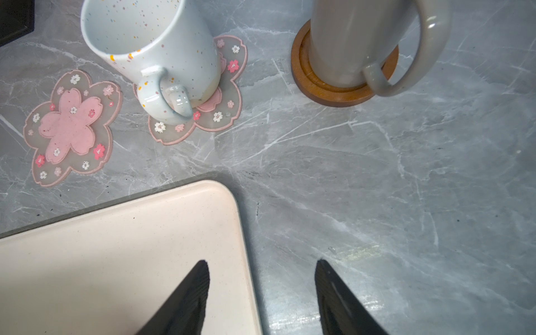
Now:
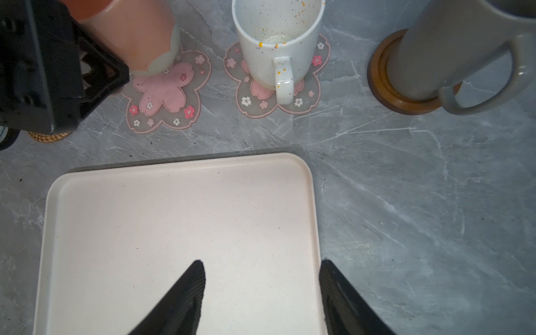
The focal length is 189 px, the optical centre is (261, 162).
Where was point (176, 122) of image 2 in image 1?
[85, 166]
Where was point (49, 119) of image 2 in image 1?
moved
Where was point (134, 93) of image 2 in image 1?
[40, 141]
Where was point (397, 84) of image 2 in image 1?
[321, 74]
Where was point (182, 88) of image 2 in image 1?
[90, 125]
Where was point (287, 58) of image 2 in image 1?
[157, 68]
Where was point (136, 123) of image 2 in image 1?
[43, 175]
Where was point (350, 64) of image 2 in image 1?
[271, 63]
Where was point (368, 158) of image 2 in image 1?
[306, 168]
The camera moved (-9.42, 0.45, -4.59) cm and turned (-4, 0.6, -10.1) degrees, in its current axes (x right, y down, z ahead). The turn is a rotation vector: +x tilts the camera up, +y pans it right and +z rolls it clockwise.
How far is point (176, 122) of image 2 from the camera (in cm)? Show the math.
Same point in image 1: (85, 166)
Lens distortion: small
With the camera's turn undone = (85, 166) rotated by (4, -0.6, 10.1) degrees = (83, 121)
Disparity in x = 83 - 176 = -93 px
Pixels from centre = 83 - 261 = -178 px
Depth = (focal length × move right - pixels from centre × move ahead) / disparity = (189 × (-9.42) - (-178) × (-4.59)) / (-93) = (-1780.38 - 817.02) / (-93) = -2597.4 / (-93) = 27.9 cm
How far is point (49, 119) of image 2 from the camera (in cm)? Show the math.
Same point in image 1: it moved, so can't triangulate
Depth by eye ≈ 10.3 cm
